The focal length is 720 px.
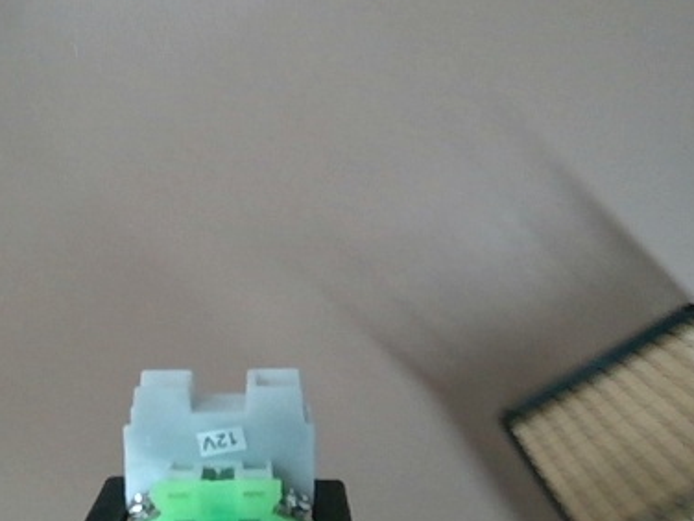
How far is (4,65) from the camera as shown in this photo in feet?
1.43

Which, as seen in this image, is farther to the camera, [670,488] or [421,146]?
[421,146]

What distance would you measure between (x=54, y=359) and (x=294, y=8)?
0.951 ft

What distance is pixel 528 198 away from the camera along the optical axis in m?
0.49

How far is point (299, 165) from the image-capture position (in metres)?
0.47

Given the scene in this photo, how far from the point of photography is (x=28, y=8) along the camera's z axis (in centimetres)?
43.0

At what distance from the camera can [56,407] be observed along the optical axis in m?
0.50

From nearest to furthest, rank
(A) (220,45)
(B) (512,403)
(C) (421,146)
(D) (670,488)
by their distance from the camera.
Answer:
(D) (670,488)
(A) (220,45)
(C) (421,146)
(B) (512,403)

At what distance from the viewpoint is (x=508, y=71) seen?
1.543 feet

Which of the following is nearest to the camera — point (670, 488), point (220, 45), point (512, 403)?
point (670, 488)

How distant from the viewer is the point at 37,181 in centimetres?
45.7

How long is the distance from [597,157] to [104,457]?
40.4 centimetres

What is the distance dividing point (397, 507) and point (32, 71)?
1.321ft

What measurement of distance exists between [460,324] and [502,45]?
18.7cm

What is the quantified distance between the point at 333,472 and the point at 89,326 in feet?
0.68

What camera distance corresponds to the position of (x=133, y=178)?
463 millimetres

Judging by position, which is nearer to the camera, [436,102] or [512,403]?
[436,102]

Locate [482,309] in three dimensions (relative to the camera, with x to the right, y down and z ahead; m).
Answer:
(0.093, 0.034, 0.509)

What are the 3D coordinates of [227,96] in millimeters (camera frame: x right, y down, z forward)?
(-77, -105, 456)

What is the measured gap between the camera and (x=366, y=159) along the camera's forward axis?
0.47m

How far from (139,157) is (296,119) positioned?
0.11 metres

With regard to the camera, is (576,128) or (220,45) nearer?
(220,45)

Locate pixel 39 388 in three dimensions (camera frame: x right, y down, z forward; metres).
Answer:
(-0.222, 0.093, 0.493)
